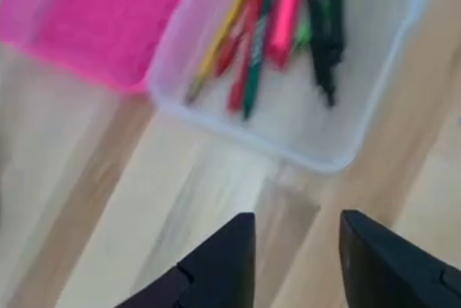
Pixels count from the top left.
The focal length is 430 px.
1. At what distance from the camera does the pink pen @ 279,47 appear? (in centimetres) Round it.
About 27 cm.
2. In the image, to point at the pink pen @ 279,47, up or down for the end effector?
Up.
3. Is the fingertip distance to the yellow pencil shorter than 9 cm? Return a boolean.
False
